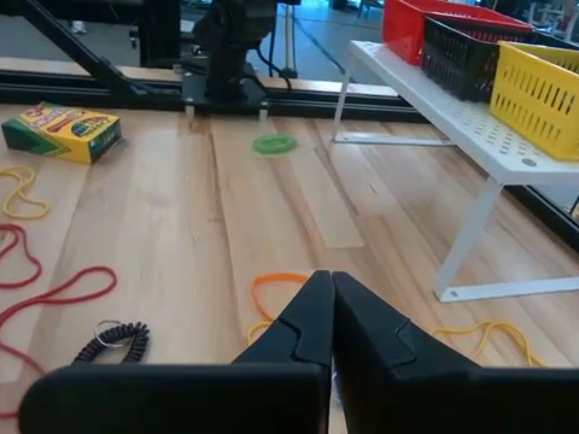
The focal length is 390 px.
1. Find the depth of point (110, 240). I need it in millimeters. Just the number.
346
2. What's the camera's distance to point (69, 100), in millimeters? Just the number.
541
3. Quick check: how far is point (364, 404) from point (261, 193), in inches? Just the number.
15
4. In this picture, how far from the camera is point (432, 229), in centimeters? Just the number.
43
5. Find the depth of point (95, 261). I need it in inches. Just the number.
13
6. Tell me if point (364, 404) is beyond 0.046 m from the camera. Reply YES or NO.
YES
